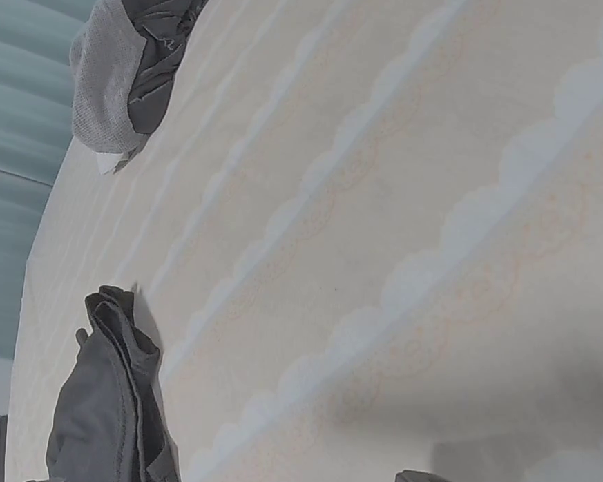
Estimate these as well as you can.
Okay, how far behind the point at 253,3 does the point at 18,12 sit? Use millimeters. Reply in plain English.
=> The extra depth of the point at 18,12 over the point at 253,3 is 733 mm.
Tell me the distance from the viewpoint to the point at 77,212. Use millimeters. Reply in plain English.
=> The camera is separated from the point at 77,212 by 623 mm.
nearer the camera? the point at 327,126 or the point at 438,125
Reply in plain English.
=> Comparing how far the point at 327,126 and the point at 438,125 are from the camera, the nearer is the point at 438,125.
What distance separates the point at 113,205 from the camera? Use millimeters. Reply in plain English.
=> The point at 113,205 sits 421 mm from the camera.
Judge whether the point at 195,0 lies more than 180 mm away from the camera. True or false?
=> True
